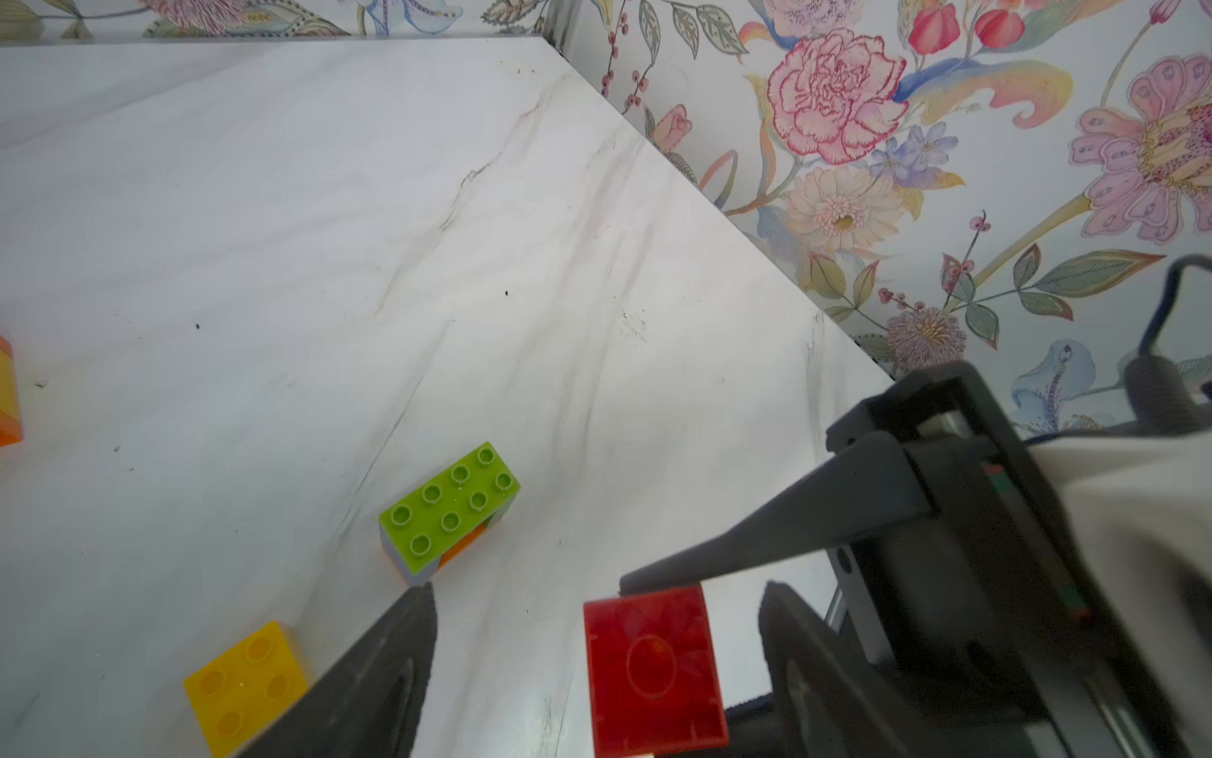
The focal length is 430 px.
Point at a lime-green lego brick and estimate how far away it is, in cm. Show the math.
Location: (435, 517)
Edges: (430, 479), (469, 532)
Apparent size = sqrt((469 - 430)^2 + (532 - 479)^2) = 66 px
True size: about 3.2 cm
Distance from the camera = focal length * true size / apparent size = 430 * 3.2 / 66 = 20.8 cm
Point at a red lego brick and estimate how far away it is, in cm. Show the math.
Location: (654, 683)
Edges: (590, 682), (715, 664)
Apparent size = sqrt((715 - 590)^2 + (682 - 664)^2) = 126 px
True size: about 3.1 cm
Distance from the camera = focal length * true size / apparent size = 430 * 3.1 / 126 = 10.6 cm
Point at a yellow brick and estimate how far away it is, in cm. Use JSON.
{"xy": [254, 680], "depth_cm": 17.2}
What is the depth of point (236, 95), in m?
0.373
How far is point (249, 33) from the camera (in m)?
0.439
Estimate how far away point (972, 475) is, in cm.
9.9
